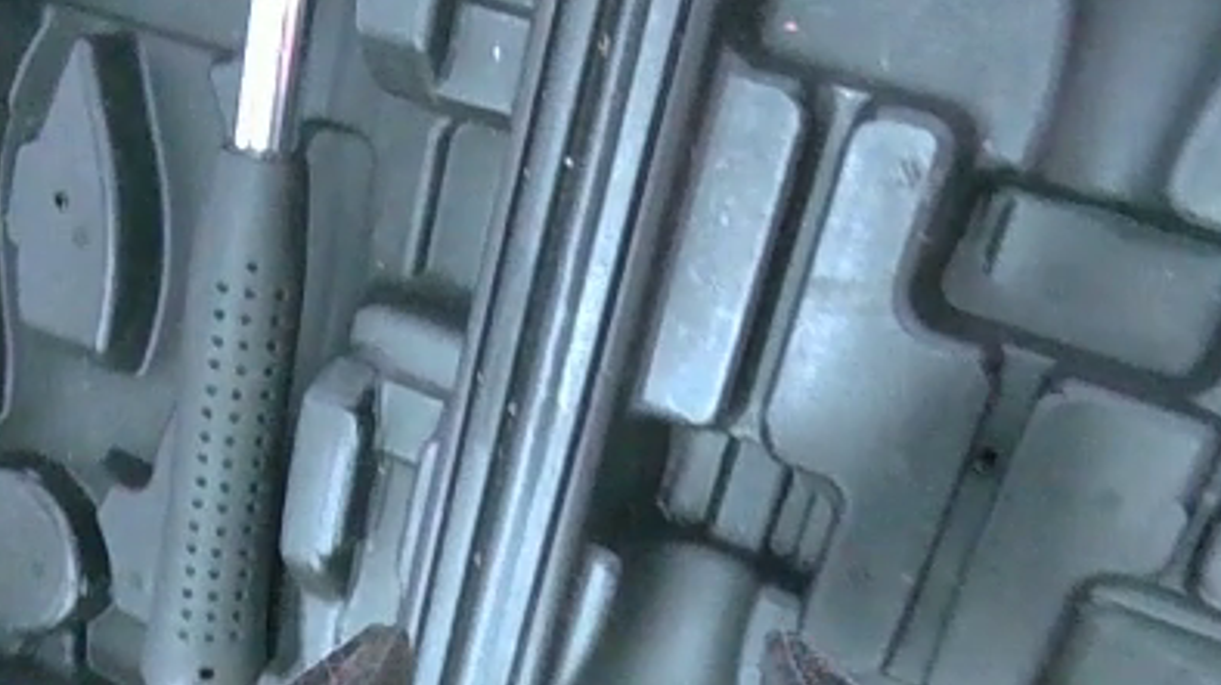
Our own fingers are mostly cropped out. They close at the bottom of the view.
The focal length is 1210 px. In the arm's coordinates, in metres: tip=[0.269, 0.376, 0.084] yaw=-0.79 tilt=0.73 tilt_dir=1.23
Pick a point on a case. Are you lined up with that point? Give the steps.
Case: pixel (1002, 234)
Where the gripper would land if lowered straight down: (703, 561)
Error right in the picture: about 0.041 m
Error up in the picture: about 0.052 m
Picture right, in the arm's axes = (cos(yaw), sin(yaw)) = (cos(-0.79), sin(-0.79)) = (0.704, -0.710)
Picture up, in the arm's axes = (-sin(yaw), cos(yaw)) = (0.710, 0.704)
Move = error right * picture right + error up * picture up = 0.041 * (0.704, -0.710) + 0.052 * (0.710, 0.704) = (0.066, 0.007) m
New position = tip + move = (0.269, 0.376) + (0.066, 0.007) = (0.335, 0.383) m
Distance to move = sqrt(0.066^2 + 0.007^2) = 0.066 m
Lined up (within 0.02 m)? 0.066 >= 0.02, so no
